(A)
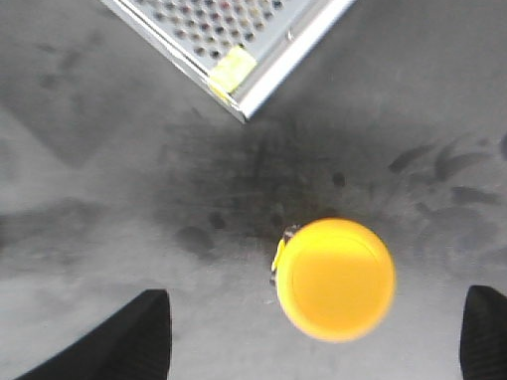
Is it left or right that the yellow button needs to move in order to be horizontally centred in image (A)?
Left.
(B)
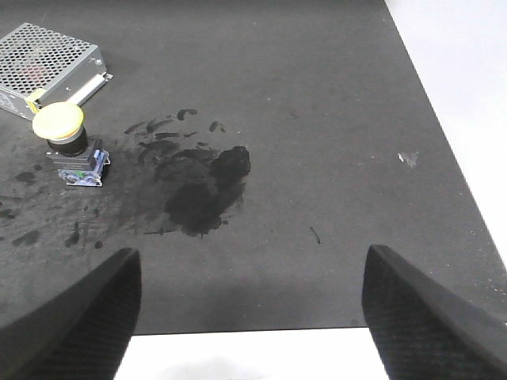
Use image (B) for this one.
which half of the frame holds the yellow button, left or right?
Left.
